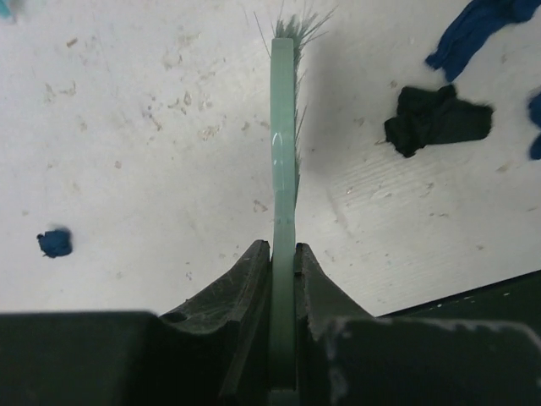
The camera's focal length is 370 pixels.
1. The surface at [521, 389] closer than the surface at [257, 266]?
yep
2. Less than 6cm between the lens and the surface at [436, 331]?
yep
3. Judging by depth only, is the surface at [472, 90] nearer to the viewer than the surface at [392, 244]?
yep
4. How much distance separates the camera from the surface at [494, 299]?
roughly 31.0cm
5. Depth of the surface at [389, 104] from the viewer?
roughly 27.9cm
6. how far away is the surface at [436, 331] from the surface at [257, 266]
roughly 8.2cm
7. how far the surface at [494, 299] from the surface at [521, 389]
roughly 34.2cm
